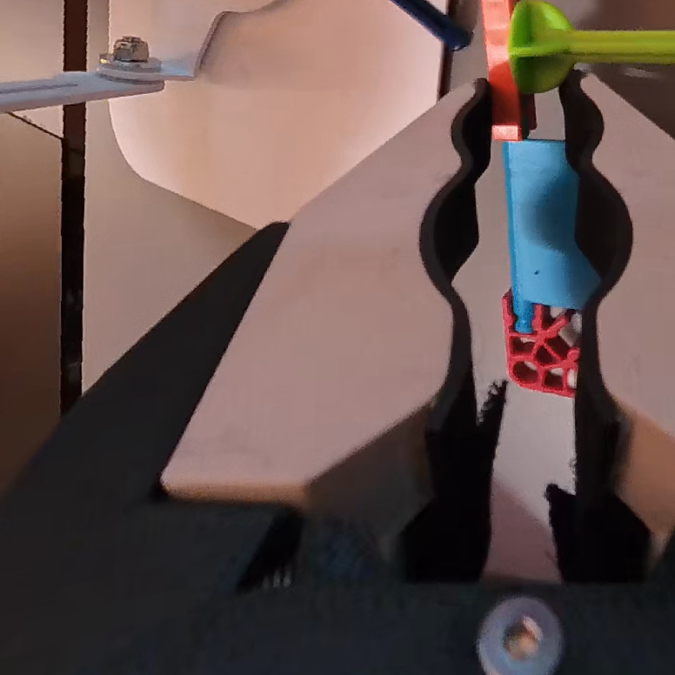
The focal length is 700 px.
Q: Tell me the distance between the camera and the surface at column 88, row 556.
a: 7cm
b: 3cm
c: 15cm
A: a: 7cm
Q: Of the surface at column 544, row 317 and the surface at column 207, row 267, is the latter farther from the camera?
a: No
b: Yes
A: b: Yes
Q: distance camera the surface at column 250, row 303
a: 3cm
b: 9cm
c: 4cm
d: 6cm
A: b: 9cm
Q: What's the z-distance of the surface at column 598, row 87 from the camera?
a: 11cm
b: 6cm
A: a: 11cm
